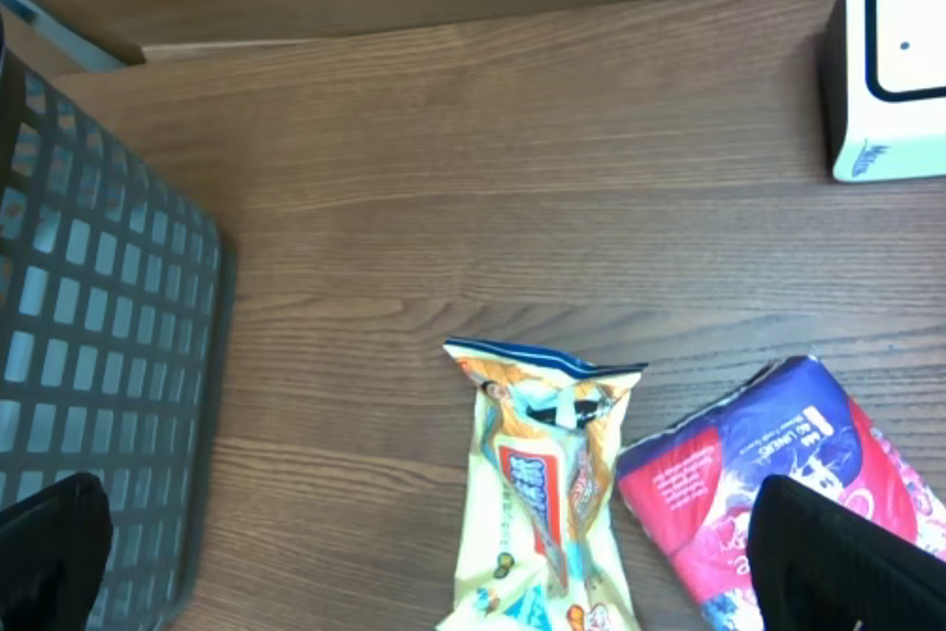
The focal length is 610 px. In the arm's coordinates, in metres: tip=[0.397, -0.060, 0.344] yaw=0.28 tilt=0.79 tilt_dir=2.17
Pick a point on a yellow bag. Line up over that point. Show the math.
Yellow bag: pixel (539, 581)
Spot straight below the gripper: (559, 485)
Gap right in the image ≈ -0.020 m
Gap up in the image ≈ -0.059 m
Image right, in the arm's axes = (cos(yaw), sin(yaw)) = (cos(0.28), sin(0.28)) = (0.961, 0.276)
Image up, in the arm's axes = (-sin(yaw), cos(yaw)) = (-0.276, 0.961)
Move = gap right × image right + gap up × image up = -0.020 × (0.961, 0.276) + (-0.059) × (-0.276, 0.961) = (-0.003, -0.062) m
Target = tip + move = (0.397, -0.060) + (-0.003, -0.062) = (0.394, -0.122) m
Distance to move = √((-0.003)² + (-0.062)²) = 0.062 m
Lined up before moving (within 0.02 m)? 0.062 ≥ 0.02, so no
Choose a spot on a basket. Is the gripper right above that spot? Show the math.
Basket: pixel (25, 272)
Spot straight below the gripper: (559, 485)
Gap right in the image ≈ -0.263 m
Gap up in the image ≈ 0.107 m
Image right, in the arm's axes = (cos(yaw), sin(yaw)) = (cos(0.28), sin(0.28)) = (0.961, 0.276)
Image up, in the arm's axes = (-sin(yaw), cos(yaw)) = (-0.276, 0.961)
Move = gap right × image right + gap up × image up = -0.263 × (0.961, 0.276) + 0.107 × (-0.276, 0.961) = (-0.282, 0.030) m
Target = tip + move = (0.397, -0.060) + (-0.282, 0.030) = (0.115, -0.030) m
Distance to move = √((-0.282)² + 0.030²) = 0.284 m
Lined up (within 0.02 m)? 0.284 ≥ 0.02, so no
